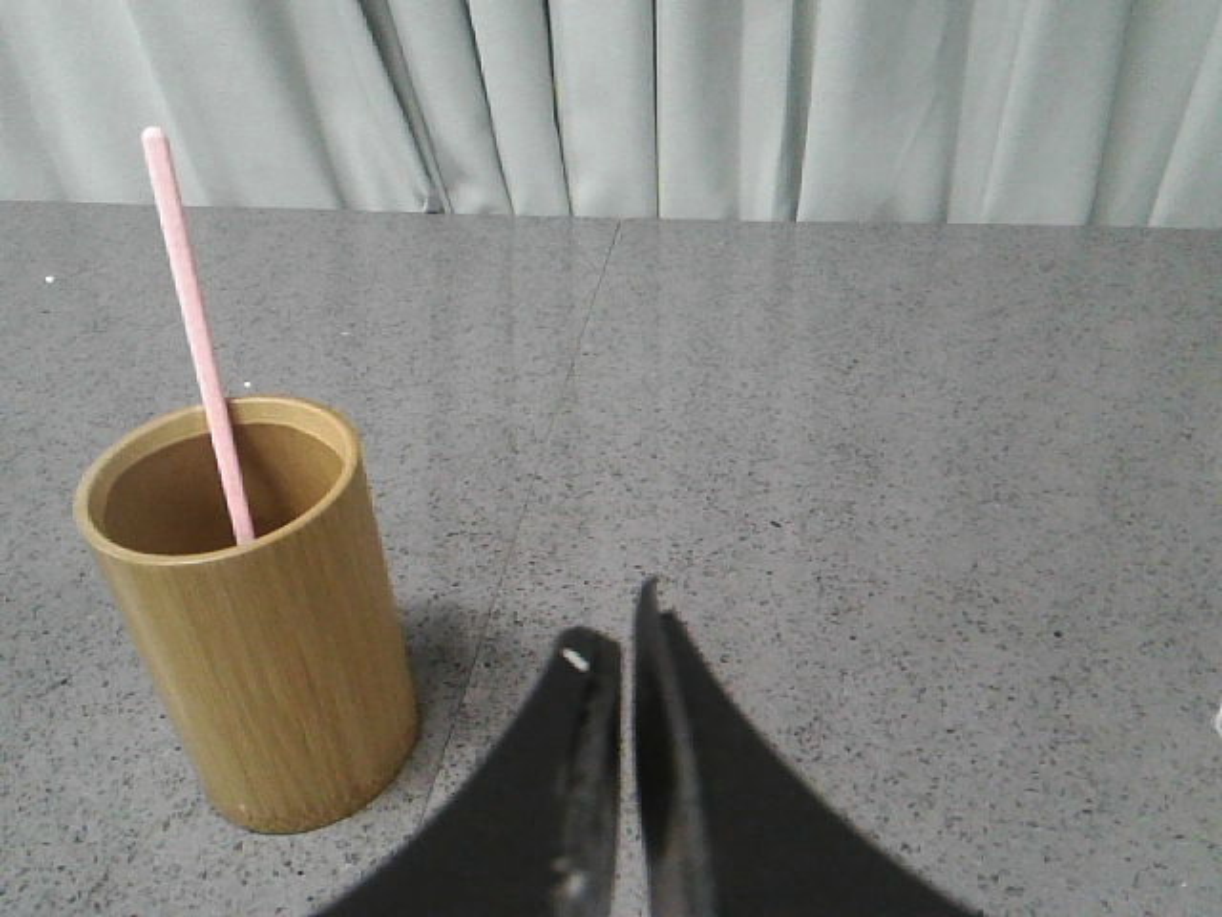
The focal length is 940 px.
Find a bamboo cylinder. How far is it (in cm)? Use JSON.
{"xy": [270, 640], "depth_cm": 27.6}
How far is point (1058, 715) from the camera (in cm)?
35.7
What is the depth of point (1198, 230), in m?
0.690
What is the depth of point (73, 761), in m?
0.356
